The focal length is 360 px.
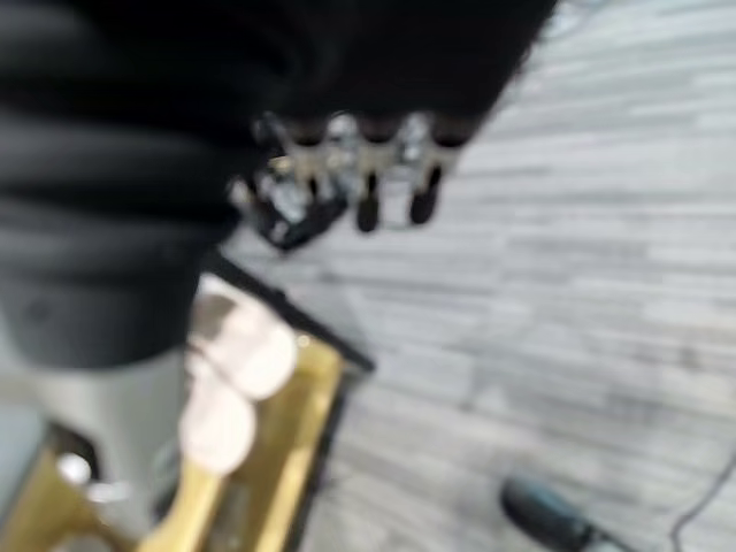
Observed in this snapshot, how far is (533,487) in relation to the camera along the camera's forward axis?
20.72 inches

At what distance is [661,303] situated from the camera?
56.6 centimetres

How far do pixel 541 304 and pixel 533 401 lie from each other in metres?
0.174

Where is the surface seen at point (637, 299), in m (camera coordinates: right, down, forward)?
(0.459, 0.009, 0.583)

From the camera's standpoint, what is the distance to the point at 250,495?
0.567m

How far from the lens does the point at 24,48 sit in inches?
2.40

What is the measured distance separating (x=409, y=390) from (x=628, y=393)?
0.333 metres

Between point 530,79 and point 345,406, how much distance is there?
91.6 centimetres

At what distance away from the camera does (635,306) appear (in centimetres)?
58.1

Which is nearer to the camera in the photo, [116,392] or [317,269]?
[116,392]

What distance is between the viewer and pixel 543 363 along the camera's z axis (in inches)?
23.75

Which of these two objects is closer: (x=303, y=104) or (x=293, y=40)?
(x=293, y=40)

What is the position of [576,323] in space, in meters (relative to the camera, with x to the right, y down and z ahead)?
(0.377, 0.050, 0.609)

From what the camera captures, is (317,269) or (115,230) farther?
(317,269)

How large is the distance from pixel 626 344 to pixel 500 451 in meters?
0.254

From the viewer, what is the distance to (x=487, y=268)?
2.402 ft

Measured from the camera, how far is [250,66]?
6.4cm
